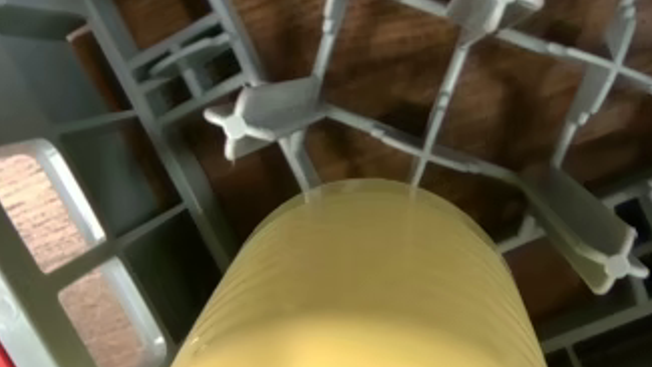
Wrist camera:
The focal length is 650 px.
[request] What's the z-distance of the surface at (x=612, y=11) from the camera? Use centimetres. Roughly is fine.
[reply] 19 centimeters
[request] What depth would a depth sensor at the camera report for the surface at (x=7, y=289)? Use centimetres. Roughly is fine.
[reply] 12 centimeters
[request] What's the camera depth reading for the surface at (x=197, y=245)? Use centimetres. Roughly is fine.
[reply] 20 centimeters
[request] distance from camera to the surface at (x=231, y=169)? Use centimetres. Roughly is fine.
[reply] 22 centimeters
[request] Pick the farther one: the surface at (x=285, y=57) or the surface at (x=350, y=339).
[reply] the surface at (x=285, y=57)
